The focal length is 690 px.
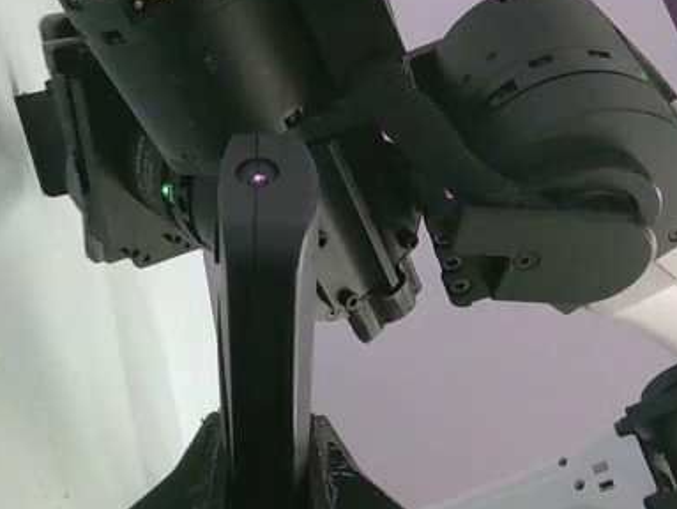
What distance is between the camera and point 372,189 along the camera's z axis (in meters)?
0.203

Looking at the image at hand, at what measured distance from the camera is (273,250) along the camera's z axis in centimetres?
8.4

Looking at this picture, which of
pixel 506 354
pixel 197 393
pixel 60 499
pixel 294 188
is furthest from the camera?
pixel 506 354

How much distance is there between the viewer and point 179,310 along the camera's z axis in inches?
23.83

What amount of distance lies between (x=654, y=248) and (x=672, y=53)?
2.107 feet

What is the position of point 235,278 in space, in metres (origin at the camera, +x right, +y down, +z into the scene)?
(-0.013, 0.003, 0.084)

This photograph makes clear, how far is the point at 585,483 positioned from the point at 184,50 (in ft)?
1.057

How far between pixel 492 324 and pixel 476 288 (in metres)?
0.594

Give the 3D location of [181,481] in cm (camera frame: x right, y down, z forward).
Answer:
(-2.5, 3.7, 10.7)

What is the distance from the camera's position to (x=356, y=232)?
20.4cm

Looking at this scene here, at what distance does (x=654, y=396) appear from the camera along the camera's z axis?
0.370m

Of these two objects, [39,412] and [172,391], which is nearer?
[39,412]

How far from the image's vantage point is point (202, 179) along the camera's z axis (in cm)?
20.6

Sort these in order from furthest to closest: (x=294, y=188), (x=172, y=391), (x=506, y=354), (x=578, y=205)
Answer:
(x=506, y=354), (x=172, y=391), (x=578, y=205), (x=294, y=188)

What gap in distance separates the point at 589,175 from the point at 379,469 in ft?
2.176

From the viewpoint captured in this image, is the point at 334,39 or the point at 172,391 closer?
the point at 334,39

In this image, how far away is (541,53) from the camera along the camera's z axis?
0.191m

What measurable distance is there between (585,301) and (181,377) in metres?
0.430

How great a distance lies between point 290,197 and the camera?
9.0 centimetres

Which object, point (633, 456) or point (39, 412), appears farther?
point (633, 456)

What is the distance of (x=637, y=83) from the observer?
18.7 centimetres

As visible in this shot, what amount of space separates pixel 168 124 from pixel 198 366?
48.5cm

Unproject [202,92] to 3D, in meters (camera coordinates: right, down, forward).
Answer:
(-0.033, -0.039, 0.170)
